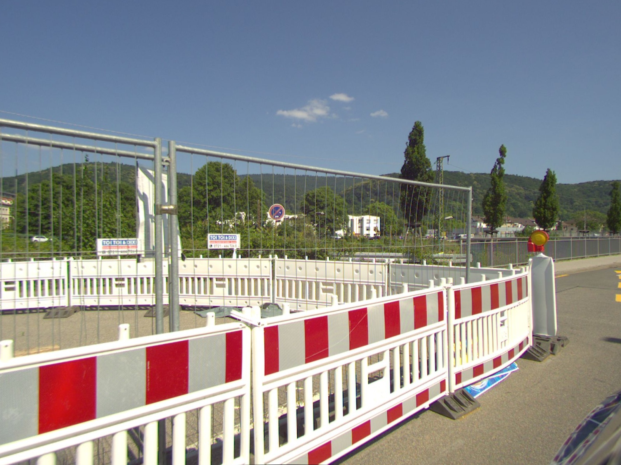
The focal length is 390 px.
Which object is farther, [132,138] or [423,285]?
[423,285]

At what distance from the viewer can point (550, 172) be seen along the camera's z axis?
2581 cm

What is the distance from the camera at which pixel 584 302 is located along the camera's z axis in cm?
879

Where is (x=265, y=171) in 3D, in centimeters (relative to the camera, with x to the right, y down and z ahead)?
(-31, -40, 262)

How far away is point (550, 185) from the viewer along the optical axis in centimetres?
2565

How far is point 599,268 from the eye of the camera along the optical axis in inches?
717

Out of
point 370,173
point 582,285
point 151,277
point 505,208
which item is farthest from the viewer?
point 505,208

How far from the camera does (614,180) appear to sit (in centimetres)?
3498

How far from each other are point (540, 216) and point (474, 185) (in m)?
25.0

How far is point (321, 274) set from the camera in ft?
23.0

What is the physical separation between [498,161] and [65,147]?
74.7 ft

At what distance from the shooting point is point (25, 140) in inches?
74.8

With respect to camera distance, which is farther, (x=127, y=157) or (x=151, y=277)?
(x=151, y=277)

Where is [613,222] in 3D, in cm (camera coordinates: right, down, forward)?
(2604, -85, 3486)

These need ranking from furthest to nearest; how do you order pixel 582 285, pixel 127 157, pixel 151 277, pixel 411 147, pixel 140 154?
pixel 411 147 → pixel 582 285 → pixel 151 277 → pixel 140 154 → pixel 127 157

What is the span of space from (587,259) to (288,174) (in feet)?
79.3

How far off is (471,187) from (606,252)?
94.8 feet

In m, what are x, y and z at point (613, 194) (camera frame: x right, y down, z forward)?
(25.81, -3.12, 34.53)

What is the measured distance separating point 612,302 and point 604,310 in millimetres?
1325

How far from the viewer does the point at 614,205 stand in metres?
34.6

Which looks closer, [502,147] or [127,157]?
[127,157]

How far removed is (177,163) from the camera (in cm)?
227

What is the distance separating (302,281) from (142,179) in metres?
5.08
